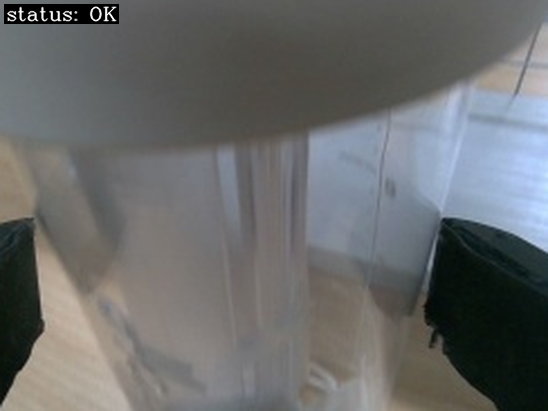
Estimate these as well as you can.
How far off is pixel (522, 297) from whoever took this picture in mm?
Around 78 mm
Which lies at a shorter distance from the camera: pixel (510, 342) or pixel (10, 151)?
Pixel (510, 342)
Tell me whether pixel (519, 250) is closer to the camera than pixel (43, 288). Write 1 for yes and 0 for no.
1
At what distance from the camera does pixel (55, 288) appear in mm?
Around 216 mm
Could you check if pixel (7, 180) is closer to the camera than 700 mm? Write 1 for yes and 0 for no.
1
